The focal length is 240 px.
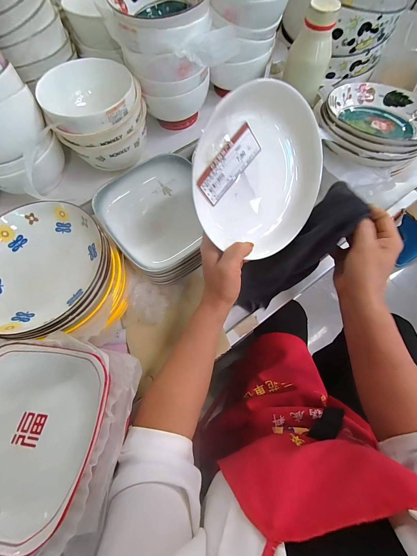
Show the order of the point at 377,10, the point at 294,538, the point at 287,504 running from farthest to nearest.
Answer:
the point at 377,10 > the point at 287,504 > the point at 294,538

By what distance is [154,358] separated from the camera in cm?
38.1

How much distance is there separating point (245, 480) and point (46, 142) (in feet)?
1.60

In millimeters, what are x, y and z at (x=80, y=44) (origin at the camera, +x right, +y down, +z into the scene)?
(-207, -378, 384)

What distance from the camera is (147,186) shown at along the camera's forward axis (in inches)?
15.81

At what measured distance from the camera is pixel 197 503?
0.812 ft

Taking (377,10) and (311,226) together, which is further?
(377,10)

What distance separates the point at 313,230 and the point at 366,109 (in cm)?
28.8

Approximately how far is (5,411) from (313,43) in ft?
2.20

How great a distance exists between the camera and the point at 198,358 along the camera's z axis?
1.017 ft

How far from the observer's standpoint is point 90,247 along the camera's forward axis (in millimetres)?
339

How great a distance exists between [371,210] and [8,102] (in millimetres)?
470

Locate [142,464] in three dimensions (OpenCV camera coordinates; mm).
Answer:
(-72, 203, 258)

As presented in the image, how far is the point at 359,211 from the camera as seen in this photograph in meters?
0.29

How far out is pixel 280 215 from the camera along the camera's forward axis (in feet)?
1.12

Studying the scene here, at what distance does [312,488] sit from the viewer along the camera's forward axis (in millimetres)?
221

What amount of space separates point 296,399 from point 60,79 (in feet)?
2.06

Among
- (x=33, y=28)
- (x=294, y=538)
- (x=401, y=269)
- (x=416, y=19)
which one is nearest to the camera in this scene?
(x=294, y=538)

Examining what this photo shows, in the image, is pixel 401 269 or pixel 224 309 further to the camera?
pixel 401 269

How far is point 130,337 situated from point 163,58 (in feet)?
1.31

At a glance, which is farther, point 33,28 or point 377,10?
point 377,10

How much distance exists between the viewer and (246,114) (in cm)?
26.8

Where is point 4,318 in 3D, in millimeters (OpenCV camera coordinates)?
(-256, 51, 297)
